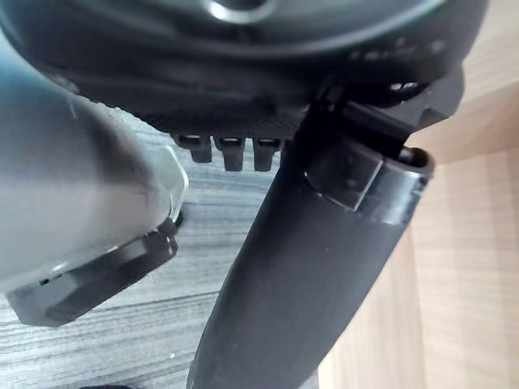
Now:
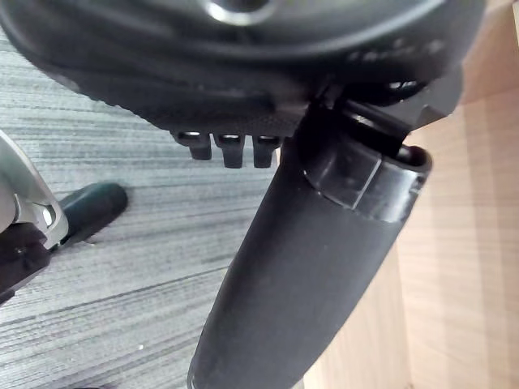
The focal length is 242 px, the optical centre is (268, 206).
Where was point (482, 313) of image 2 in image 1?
[504, 358]
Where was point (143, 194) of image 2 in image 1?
[192, 211]
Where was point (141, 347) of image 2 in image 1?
[172, 355]
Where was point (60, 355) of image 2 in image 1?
[101, 353]
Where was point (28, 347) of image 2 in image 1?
[74, 341]
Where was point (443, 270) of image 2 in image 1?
[465, 312]
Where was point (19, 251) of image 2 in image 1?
moved
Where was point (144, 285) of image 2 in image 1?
[182, 294]
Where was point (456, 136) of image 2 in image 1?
[478, 182]
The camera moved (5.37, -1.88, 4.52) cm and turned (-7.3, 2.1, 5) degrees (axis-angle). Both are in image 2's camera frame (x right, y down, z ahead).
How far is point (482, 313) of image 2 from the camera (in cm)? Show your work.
Match in image 1: (504, 358)
Lens distortion: too large to triangulate
Estimated depth ≈ 58.0 cm
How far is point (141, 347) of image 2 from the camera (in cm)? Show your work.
Match in image 1: (172, 355)
Lens distortion: small
Without the rotation = (172, 355) rotated by (7.3, -2.1, -5) degrees = (180, 325)
Shift in x = 180 - 141 = 39 px
Pixels from centre = 180 - 268 = -88 px
Depth = (focal length · move right - pixels from centre · move ahead) / shift = (242 · 5.37 - (-88) · 4.52) / 39 = (1299.54 - (-397.76)) / 39 = 1697.3 / 39 = 43.5 cm
